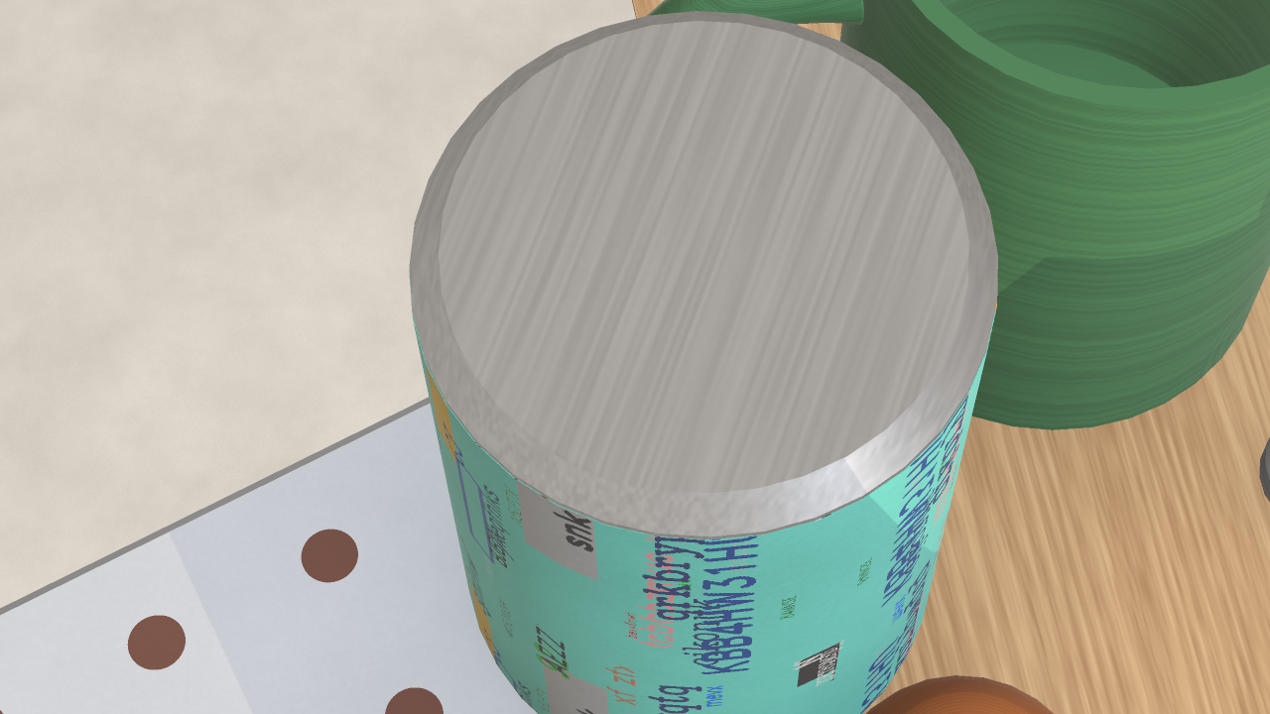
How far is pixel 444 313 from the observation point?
33.3 centimetres

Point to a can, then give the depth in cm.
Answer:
(701, 364), 32.9 cm

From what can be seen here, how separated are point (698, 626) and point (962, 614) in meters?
0.09

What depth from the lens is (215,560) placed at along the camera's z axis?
0.44 meters

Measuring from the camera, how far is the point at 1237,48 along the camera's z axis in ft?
1.45

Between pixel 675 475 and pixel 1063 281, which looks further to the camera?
pixel 1063 281

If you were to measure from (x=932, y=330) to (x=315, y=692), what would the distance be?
0.14 meters

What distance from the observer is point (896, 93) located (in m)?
0.34

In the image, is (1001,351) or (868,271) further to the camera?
(1001,351)

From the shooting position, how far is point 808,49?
1.141 feet

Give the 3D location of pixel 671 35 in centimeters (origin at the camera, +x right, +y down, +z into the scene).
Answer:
(0.5, -4.2, 34.9)

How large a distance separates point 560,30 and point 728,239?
3.418ft

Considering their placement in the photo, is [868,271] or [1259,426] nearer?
[868,271]

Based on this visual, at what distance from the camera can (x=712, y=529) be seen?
0.32 m

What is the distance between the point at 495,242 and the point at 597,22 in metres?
1.04

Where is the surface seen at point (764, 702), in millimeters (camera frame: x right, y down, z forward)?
(19, 49, 386)

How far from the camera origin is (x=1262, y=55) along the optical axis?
0.43 meters

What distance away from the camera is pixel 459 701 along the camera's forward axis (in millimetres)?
428
